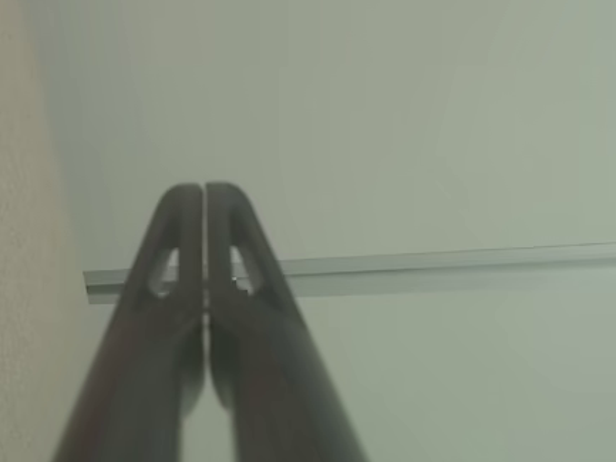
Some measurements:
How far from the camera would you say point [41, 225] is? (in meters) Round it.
0.43 meters
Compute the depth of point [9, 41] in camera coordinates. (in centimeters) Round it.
37 centimeters
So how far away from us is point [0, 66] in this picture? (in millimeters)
356 millimeters
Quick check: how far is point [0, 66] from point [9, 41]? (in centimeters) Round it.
3 centimeters
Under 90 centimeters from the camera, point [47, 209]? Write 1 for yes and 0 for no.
1
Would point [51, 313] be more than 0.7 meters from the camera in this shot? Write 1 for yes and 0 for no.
0
